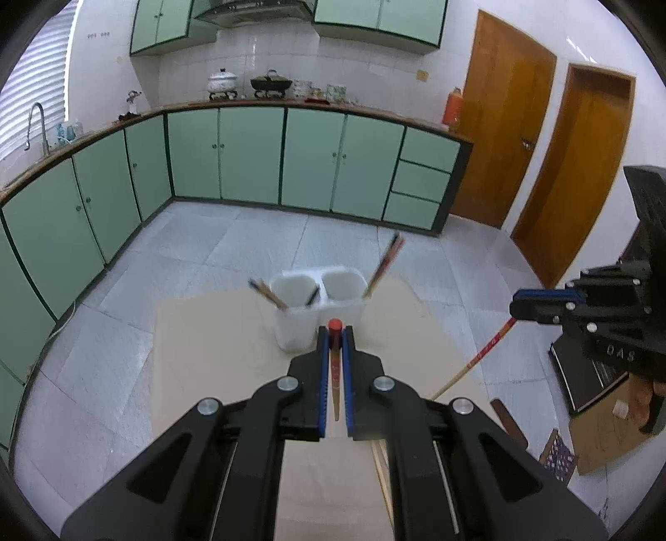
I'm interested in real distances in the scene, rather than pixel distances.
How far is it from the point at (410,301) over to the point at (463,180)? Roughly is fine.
I get 199 cm.
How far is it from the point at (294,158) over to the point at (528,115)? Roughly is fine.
I get 212 cm.
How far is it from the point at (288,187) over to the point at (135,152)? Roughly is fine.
I get 112 cm.
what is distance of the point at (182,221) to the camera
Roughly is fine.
It's roughly 156 cm from the lens.
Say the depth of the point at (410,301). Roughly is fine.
It's about 57 cm away.
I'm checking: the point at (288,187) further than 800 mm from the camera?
Yes.
